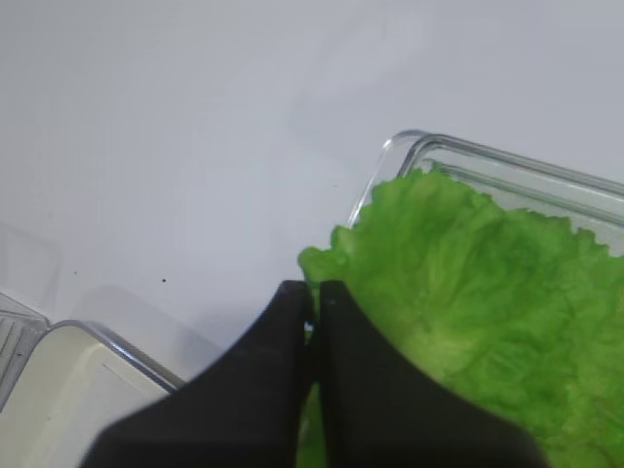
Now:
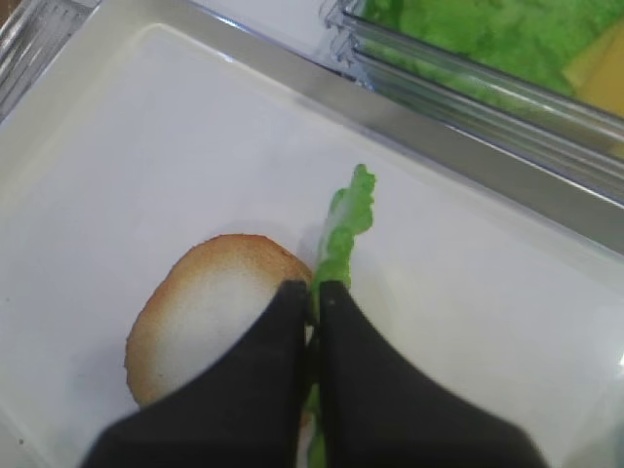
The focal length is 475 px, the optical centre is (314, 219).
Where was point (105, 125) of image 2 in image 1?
out of view
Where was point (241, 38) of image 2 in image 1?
hidden
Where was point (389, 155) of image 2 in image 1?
out of view
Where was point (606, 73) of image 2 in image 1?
out of view
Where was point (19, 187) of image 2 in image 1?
out of view
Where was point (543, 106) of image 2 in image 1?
out of view
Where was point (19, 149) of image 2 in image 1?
out of view
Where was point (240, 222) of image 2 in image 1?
out of view
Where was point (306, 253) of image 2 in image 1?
out of view
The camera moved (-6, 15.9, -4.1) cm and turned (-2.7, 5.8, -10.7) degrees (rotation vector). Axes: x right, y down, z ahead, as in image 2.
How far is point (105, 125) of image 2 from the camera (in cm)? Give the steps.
Same point in image 1: out of view, so can't triangulate
Estimated depth ~ 29.2 cm
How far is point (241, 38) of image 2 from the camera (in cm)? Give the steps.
Same point in image 1: hidden, so can't triangulate
Estimated depth ~ 26.7 cm
